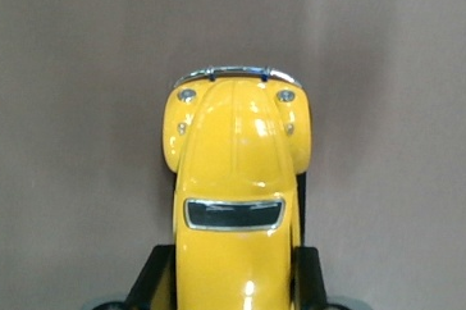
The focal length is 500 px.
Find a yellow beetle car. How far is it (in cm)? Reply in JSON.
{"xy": [237, 222], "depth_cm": 14.1}
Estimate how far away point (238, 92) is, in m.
0.15
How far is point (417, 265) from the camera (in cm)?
17.6
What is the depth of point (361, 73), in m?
0.17
